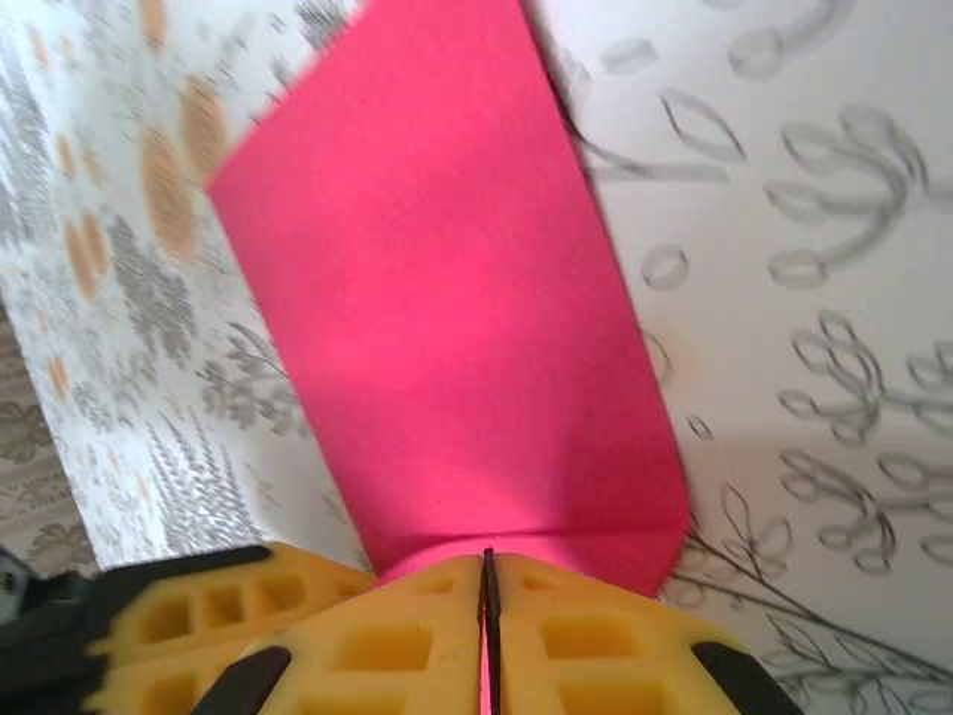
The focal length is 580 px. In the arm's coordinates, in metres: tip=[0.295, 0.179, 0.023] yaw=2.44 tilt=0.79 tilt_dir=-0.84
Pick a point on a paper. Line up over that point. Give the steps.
Paper: at (447, 298)
Spot straight below the gripper: (547, 536)
Gap right in the picture ≈ -0.024 m
Gap up in the picture ≈ 0.040 m
Picture right, in the arm's axes = (cos(yaw), sin(yaw)) = (cos(2.44), sin(2.44)) = (-0.764, 0.645)
Picture up, in the arm's axes = (-sin(yaw), cos(yaw)) = (-0.645, -0.764)
Move = gap right * picture right + gap up * picture up = -0.024 * (-0.764, 0.645) + 0.040 * (-0.645, -0.764) = (-0.007, -0.046) m
New position = tip + move = (0.295, 0.179) + (-0.007, -0.046) = (0.288, 0.133) m
Distance to move = sqrt((-0.007)^2 + (-0.046)^2) = 0.047 m
Lined up to begin with (within 0.02 m)? 0.047 >= 0.02, so no
